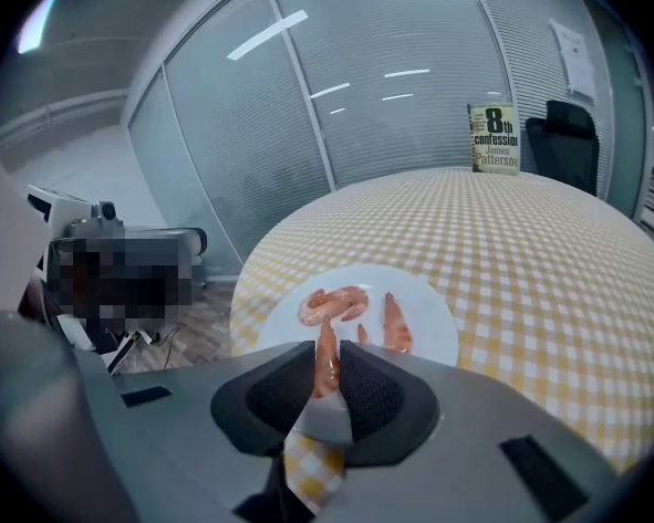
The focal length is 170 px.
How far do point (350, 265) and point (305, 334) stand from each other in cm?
8.9

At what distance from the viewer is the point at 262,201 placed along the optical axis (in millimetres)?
1107

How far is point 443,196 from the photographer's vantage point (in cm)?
32.0

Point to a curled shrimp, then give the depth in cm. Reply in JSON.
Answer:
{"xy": [334, 303], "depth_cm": 14.9}

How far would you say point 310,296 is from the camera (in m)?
0.164

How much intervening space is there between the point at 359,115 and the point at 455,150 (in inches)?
20.55

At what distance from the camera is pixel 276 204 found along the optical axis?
109.2 cm

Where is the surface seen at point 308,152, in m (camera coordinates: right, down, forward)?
(-0.106, -0.624, 0.847)

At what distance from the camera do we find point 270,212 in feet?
3.762

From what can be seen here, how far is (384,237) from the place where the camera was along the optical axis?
0.780ft

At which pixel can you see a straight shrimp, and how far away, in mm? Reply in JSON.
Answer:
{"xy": [396, 322], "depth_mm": 117}

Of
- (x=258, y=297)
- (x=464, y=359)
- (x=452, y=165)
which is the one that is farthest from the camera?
(x=452, y=165)

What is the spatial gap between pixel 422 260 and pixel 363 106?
0.903m

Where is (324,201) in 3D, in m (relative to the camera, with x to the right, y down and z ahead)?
(-0.007, -0.204, 0.552)

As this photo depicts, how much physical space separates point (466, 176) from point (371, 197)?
0.357m

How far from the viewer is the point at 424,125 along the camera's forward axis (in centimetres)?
61.4

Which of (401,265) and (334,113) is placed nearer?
(401,265)

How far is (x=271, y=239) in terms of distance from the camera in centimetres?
37.5

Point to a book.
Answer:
[496,137]

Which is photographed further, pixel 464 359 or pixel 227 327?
pixel 227 327
